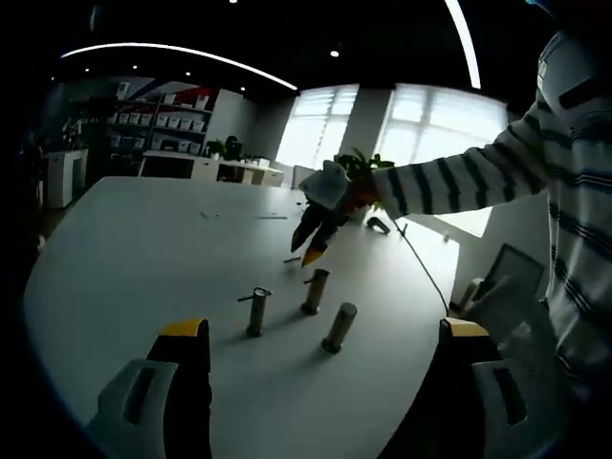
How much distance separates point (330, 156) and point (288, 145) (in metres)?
1.26

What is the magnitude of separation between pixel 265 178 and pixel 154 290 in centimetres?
322.9

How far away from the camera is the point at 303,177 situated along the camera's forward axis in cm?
182.1

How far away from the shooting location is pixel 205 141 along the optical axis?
4.10 meters

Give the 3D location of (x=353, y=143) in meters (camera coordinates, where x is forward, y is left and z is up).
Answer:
(2.905, -0.506, 1.403)

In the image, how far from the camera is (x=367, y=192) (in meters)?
0.36

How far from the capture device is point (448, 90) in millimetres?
1856

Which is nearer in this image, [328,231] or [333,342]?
[333,342]

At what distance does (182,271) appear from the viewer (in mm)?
256

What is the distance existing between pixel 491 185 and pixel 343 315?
1.059 feet

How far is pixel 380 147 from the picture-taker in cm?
266.7

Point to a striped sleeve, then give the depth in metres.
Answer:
(459, 182), 0.281 metres

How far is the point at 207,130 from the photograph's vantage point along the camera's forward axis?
4.03m

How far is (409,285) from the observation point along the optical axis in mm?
457

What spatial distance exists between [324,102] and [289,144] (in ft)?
3.93

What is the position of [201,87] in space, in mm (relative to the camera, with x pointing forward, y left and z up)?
(3414, 2988, 3677)

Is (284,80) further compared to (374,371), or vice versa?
(284,80)

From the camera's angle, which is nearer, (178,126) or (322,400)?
(322,400)
